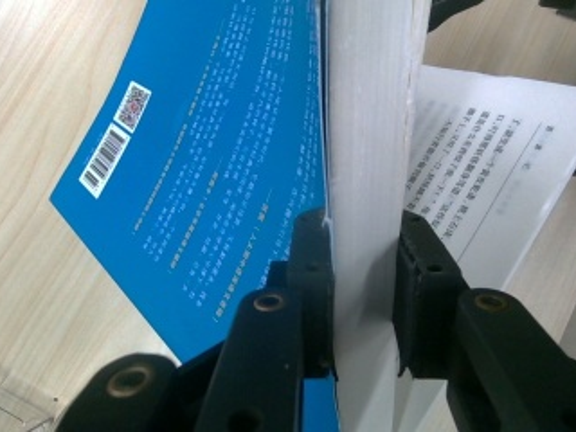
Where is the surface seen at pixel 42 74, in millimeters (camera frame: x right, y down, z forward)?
(-176, -102, 292)

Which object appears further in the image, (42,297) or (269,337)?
(42,297)

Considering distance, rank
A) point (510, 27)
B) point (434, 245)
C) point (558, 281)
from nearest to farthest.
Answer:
point (434, 245) < point (558, 281) < point (510, 27)

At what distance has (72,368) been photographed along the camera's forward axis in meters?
0.268

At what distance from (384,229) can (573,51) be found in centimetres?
28.8

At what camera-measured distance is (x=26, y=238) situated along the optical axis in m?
0.280

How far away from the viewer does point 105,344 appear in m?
0.268

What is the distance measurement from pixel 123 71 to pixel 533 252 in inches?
12.33

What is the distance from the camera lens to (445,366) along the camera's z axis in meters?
0.079

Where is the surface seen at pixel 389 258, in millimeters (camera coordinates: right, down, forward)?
(24, 10, 91)

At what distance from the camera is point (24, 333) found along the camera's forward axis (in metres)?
0.272

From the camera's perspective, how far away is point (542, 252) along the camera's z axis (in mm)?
255

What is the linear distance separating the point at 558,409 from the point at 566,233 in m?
0.262

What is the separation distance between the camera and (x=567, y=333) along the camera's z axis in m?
0.317

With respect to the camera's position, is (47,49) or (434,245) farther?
(47,49)

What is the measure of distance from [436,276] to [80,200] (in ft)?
0.856

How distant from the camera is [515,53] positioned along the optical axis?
0.272 meters

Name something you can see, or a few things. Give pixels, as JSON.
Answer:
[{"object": "blue cover", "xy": [207, 162]}, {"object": "printed page", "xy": [494, 153]}]
